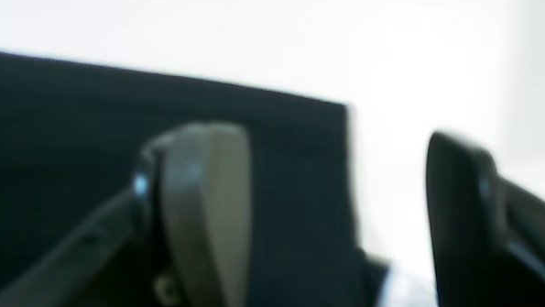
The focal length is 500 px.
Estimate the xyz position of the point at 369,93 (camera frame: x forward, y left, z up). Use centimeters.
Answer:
(21.5, -4.2, 2.5)

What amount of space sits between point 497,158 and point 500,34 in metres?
0.060

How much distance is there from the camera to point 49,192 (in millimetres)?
188

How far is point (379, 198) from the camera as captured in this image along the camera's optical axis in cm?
20.4

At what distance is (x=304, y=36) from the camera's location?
0.720ft

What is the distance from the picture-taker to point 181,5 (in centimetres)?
21.7

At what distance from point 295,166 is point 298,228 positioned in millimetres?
25

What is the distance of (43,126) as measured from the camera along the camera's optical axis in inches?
7.82

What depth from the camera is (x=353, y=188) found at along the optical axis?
0.668 feet

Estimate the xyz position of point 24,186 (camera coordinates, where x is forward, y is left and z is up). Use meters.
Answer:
(0.188, 0.086, -0.012)

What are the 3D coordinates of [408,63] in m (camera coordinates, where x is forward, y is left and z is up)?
(0.221, -0.061, 0.039)

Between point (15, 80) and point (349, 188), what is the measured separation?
13.2 centimetres

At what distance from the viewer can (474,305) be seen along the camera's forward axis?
0.271ft

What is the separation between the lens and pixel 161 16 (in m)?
0.215

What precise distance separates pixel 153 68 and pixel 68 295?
150mm

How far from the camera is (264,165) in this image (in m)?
0.203

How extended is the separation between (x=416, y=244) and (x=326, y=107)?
0.223 feet

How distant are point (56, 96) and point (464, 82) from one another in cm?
16.8
